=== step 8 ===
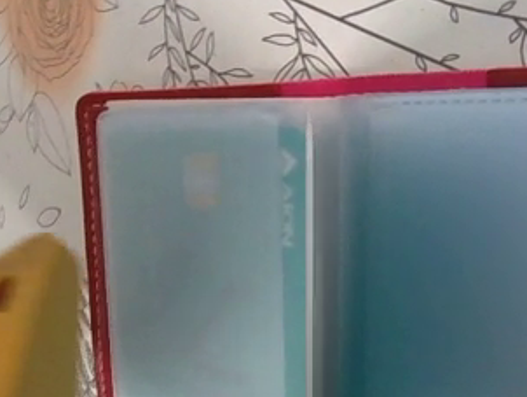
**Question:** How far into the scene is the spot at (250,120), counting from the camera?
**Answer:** The depth is 14 cm.

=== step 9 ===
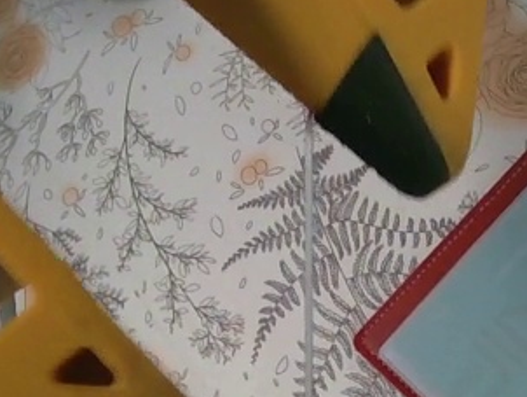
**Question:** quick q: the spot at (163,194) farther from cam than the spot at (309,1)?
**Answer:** Yep.

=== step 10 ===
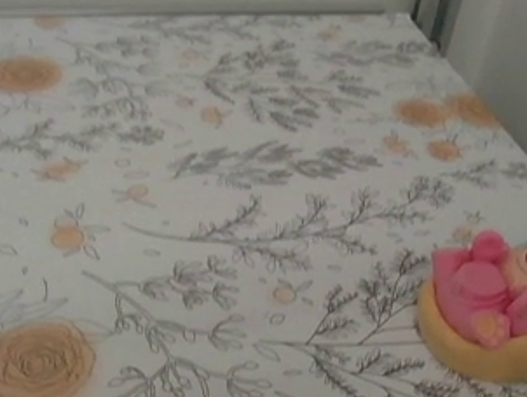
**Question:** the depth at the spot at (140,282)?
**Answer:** 28 cm, roughly.

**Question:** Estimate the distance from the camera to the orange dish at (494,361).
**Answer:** About 25 cm.

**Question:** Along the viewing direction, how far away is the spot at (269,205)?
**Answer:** 32 cm, roughly.

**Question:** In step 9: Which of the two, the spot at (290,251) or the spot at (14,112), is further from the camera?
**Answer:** The more distant is the spot at (14,112).

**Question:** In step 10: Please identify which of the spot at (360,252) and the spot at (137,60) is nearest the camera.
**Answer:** The spot at (360,252) is closest.

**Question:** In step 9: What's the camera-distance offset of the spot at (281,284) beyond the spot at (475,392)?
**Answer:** By about 5 cm.

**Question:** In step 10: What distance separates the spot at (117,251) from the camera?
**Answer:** 29 cm.

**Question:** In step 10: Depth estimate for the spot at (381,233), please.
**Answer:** 32 cm from the camera.

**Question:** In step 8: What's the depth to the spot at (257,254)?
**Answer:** Roughly 14 cm from the viewpoint.

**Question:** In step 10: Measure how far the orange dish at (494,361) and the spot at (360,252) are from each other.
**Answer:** 8 cm or so.

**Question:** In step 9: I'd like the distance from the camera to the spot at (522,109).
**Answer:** It's roughly 28 cm from the lens.

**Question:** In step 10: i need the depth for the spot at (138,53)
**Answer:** I'd say 43 cm.

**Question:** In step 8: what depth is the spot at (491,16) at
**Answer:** 11 cm from the camera.

